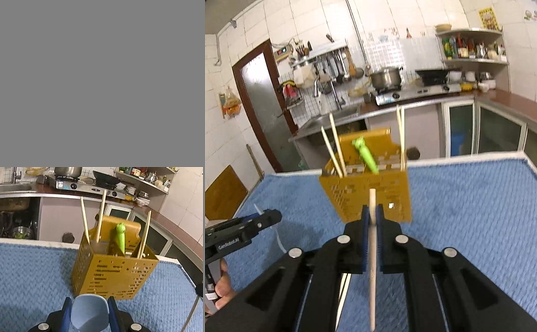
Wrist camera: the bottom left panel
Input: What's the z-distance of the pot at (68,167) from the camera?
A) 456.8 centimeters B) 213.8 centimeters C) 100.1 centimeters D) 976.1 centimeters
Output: C)
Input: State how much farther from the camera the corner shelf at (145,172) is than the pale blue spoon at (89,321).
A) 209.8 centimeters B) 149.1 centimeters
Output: B)
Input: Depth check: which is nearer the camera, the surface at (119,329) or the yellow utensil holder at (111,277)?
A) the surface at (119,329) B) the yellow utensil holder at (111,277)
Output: A)
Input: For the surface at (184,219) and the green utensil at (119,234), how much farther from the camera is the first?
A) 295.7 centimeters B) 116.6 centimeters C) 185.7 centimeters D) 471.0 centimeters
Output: B)
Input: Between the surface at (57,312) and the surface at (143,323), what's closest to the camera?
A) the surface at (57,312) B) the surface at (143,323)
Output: A)
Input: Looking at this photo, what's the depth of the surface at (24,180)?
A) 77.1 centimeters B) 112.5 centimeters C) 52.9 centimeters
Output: B)
